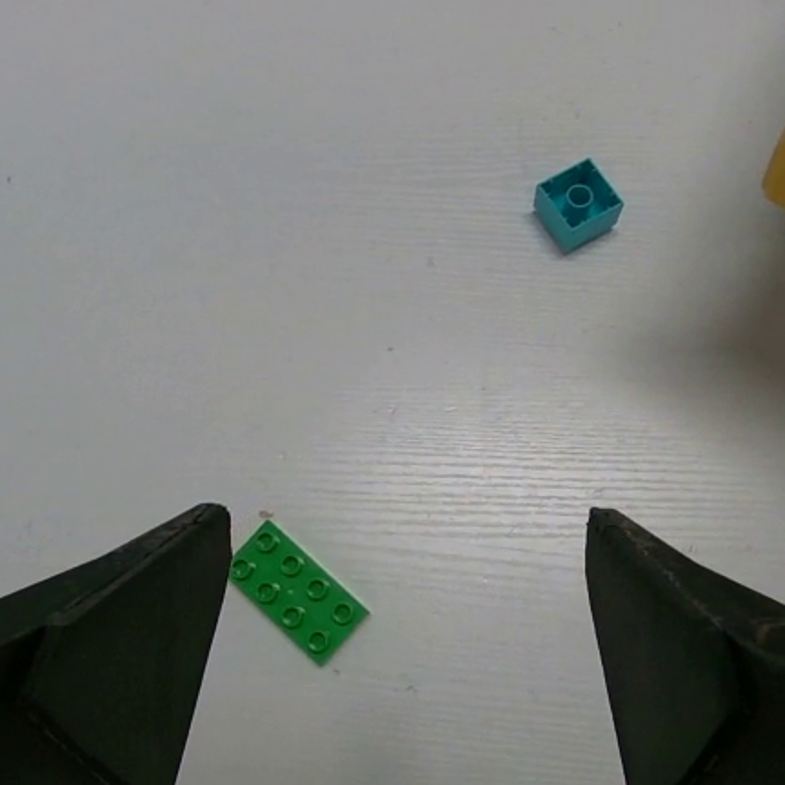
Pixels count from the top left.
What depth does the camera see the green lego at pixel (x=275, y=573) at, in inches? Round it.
13 in
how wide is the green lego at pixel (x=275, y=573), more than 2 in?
no
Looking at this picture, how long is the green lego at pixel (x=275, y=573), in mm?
63 mm
